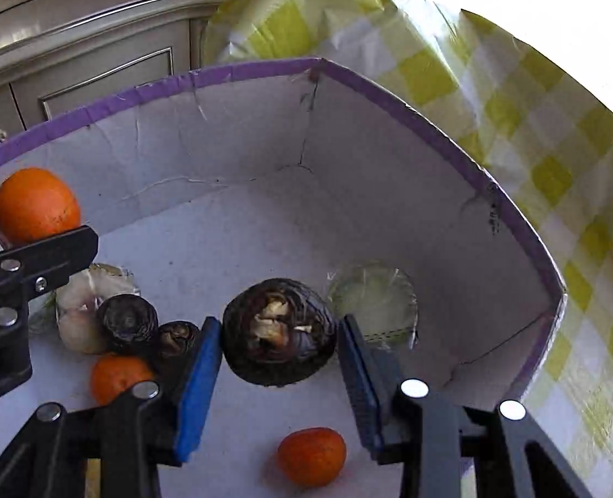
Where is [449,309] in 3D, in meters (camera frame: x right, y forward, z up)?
(0.107, 0.233, -0.045)

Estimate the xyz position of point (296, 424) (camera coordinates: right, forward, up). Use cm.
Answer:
(-0.5, 19.7, -11.4)

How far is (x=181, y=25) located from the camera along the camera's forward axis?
0.402m

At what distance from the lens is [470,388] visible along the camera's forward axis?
0.564 ft

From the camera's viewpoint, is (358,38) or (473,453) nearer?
(473,453)

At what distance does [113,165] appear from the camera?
0.213 m

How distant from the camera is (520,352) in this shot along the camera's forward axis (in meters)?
0.148

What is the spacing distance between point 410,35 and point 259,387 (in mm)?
333

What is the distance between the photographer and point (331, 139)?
0.276m

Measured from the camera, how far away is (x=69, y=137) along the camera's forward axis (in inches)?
6.83

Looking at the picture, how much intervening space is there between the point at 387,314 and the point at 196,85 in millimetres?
202

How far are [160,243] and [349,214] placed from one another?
0.164 metres

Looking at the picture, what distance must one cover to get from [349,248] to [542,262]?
6.23 inches

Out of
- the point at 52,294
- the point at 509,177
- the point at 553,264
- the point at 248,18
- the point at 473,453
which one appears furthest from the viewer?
the point at 509,177

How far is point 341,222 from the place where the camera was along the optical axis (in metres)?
0.296

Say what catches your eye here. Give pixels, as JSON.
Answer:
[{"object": "yellow-checked tablecloth", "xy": [584, 146]}]

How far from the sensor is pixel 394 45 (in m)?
0.274

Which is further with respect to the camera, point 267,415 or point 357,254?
point 357,254
